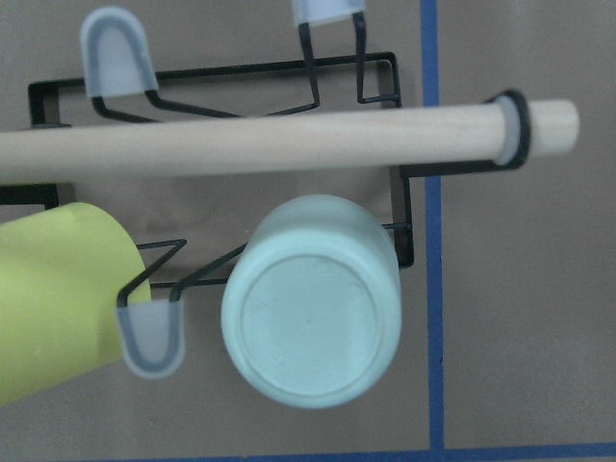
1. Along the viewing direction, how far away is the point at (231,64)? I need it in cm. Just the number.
28.5
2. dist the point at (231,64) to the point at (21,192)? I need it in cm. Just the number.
14.8
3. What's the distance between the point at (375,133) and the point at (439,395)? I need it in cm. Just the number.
24.5
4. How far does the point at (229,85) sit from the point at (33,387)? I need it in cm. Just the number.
20.1
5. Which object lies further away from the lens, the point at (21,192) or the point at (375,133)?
point at (21,192)
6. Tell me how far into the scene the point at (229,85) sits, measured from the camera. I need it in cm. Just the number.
28.6
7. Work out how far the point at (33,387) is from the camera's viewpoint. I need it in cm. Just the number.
16.4
